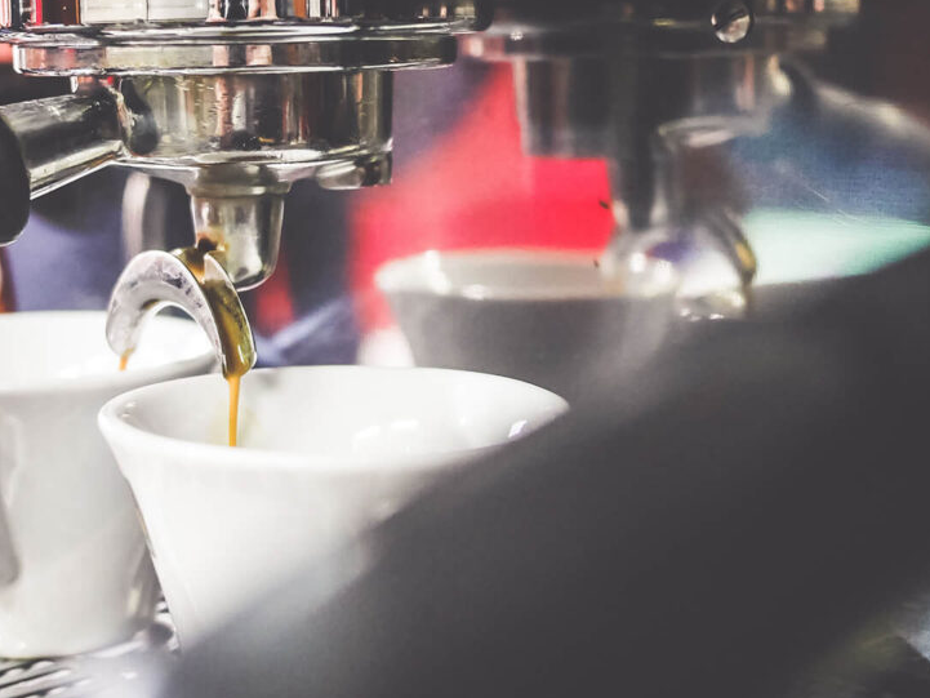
**length the cup rim located at [306, 458] please**
76 mm.

**How wide does the shiny metal fitting located at [185, 294] measure?**
25 mm.

**Need depth of the white ceramic cup located at [296, 466] from the camera.**
352 mm.

